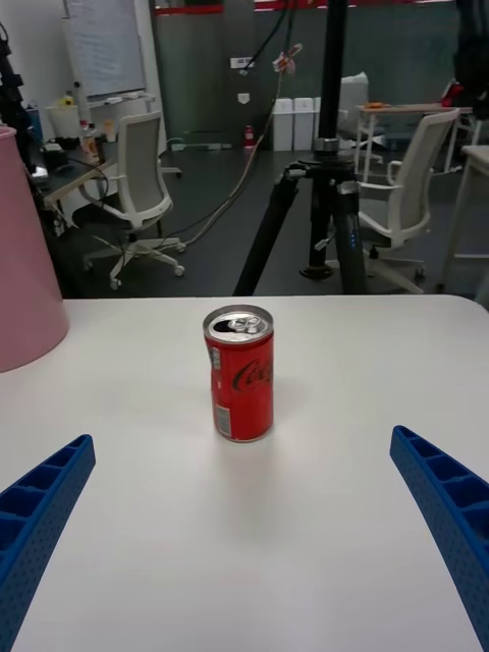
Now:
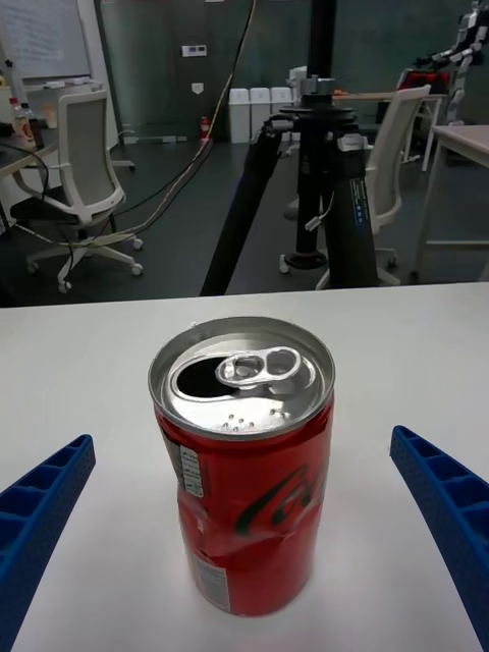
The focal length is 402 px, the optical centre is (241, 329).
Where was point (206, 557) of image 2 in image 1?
[221, 403]
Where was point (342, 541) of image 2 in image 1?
[290, 420]
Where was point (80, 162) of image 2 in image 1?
[135, 174]
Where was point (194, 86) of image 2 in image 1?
[240, 96]
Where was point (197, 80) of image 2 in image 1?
[243, 91]
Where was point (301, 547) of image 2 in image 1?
[261, 403]
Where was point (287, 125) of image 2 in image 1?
[301, 173]
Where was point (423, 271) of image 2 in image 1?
[449, 283]
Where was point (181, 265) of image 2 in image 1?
[220, 268]
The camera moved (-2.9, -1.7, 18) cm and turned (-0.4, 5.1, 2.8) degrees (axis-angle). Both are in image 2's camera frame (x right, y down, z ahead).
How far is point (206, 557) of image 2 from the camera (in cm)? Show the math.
Match in image 1: (221, 403)
Lens distortion: small
Without the rotation = (221, 403) rotated by (0.4, -5.1, -2.8) degrees = (189, 402)
Disparity in y = 402 - 557 = -155 px
Pixels from centre = 402 - 329 = 73 px
Depth = (focal length * move down - pixels from centre * move ahead) / disparity = (402 * (-1.7) - 73 * 18) / (-155) = (-683.4 - 1314) / (-155) = -1997.4 / (-155) = 12.9 cm
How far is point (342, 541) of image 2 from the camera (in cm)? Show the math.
Match in image 1: (290, 420)
Lens distortion: small
Without the rotation = (290, 420) rotated by (0.4, -5.1, -2.8) degrees = (258, 415)
Disparity in y = 415 - 541 = -126 px
Pixels from centre = 415 - 329 = 86 px
Depth = (focal length * move down - pixels from centre * move ahead) / disparity = (402 * (-1.7) - 86 * 18) / (-126) = (-683.4 - 1548) / (-126) = -2231.4 / (-126) = 17.7 cm
